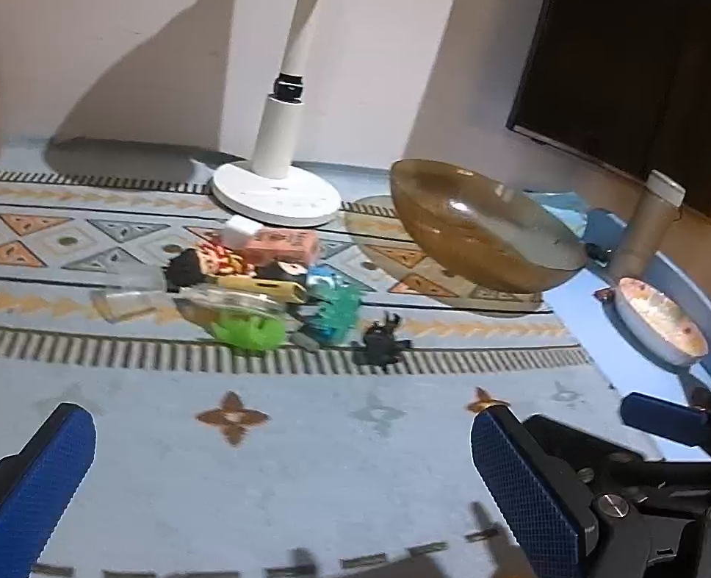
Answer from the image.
A string stretched from the point at [298, 487] to the point at [63, 393] would measure 15.5 centimetres.
Along the camera's viewing axis, the point at [580, 382] is 41.5 centimetres out.
In camera coordinates, the point at [322, 511] has a depth of 23.3 centimetres.
Seen from the camera, the point at [504, 420] lies at a depth of 10.2 centimetres.
From the look of it, the point at [298, 487] is 24.1 centimetres from the camera.
Taking depth into account, the point at [504, 420] and the point at [322, 511] are 16.8 centimetres apart.
From where the picture was taken, the point at [399, 173] is about 56.1 centimetres away.
